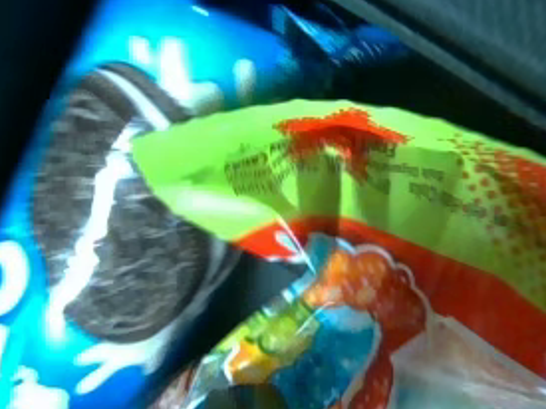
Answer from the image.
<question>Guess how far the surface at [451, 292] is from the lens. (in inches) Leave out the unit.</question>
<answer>3.6</answer>
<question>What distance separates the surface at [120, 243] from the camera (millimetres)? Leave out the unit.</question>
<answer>105</answer>
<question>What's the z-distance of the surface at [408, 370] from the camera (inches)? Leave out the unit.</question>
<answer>3.7</answer>
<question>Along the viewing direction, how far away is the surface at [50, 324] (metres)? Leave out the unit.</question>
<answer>0.111</answer>
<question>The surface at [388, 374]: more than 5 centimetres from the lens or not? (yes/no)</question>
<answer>Yes</answer>
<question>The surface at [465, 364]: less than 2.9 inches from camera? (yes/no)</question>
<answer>No</answer>
